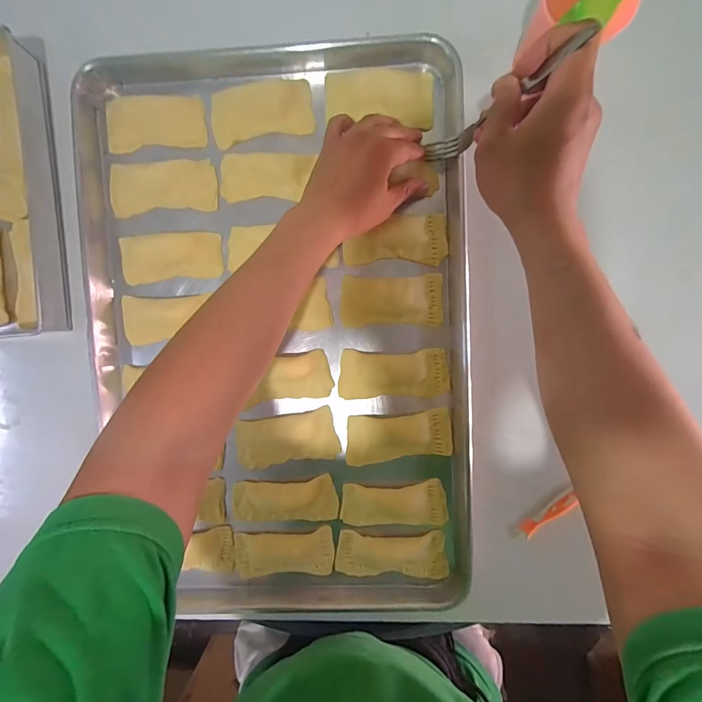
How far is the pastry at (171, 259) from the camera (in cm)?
38.3
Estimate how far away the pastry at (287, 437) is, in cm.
39.3
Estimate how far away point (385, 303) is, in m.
0.38
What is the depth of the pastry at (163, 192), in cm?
38.3
